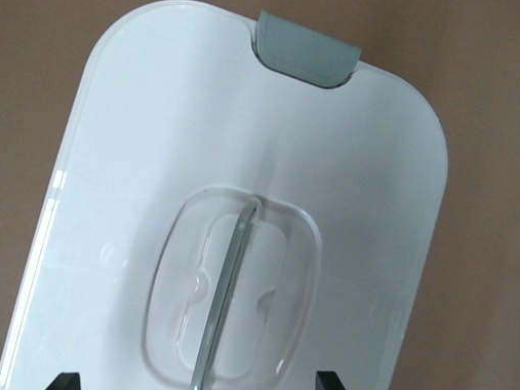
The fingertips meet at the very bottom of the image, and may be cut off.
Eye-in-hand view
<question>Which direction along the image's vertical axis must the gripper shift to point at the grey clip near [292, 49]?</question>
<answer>up</answer>
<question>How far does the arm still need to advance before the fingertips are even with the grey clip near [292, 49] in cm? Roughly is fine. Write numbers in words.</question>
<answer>eight centimetres</answer>
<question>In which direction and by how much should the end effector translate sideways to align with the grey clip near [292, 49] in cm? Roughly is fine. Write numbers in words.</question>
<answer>right by five centimetres</answer>
